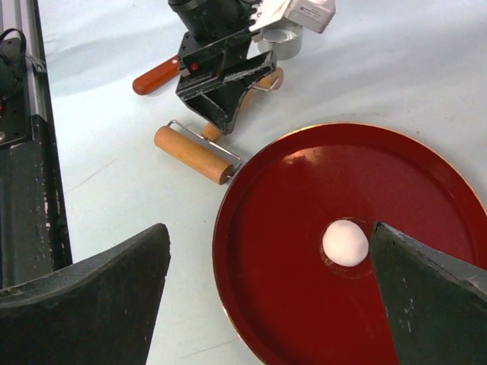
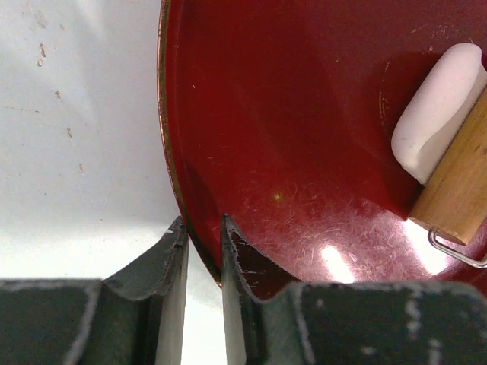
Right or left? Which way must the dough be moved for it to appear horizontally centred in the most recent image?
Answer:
left
